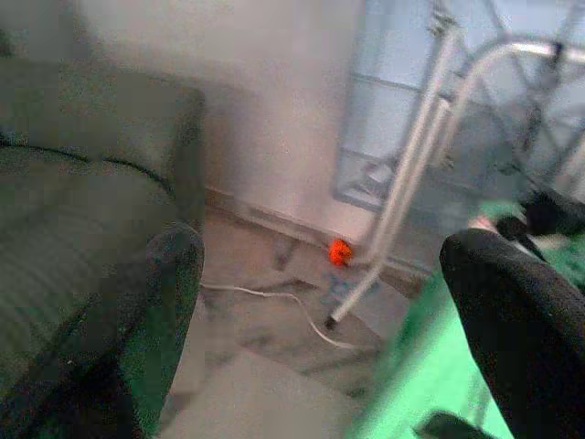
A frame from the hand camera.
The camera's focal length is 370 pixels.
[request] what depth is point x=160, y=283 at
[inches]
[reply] Roughly 2.8 in
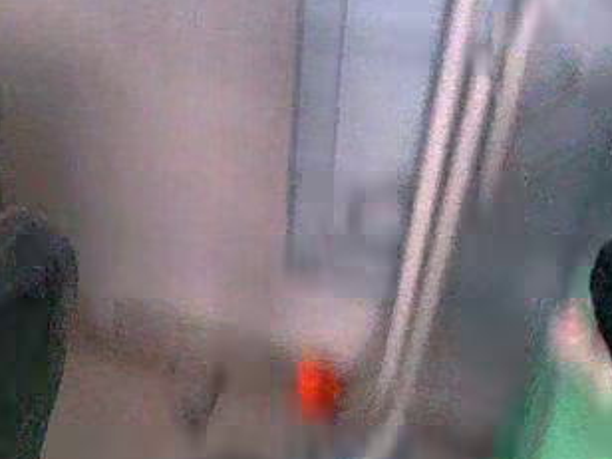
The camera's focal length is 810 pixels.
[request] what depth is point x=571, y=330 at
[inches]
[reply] Roughly 22.5 in
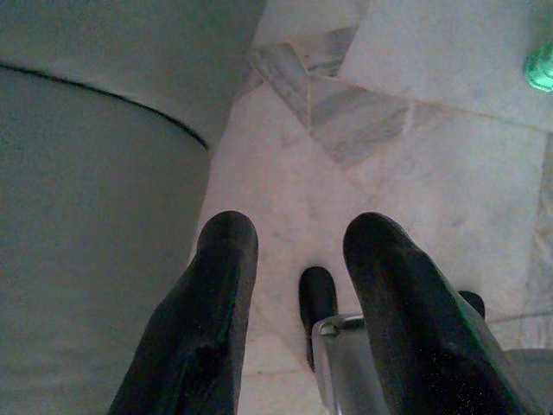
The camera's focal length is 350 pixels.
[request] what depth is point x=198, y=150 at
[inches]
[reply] Roughly 16.9 in
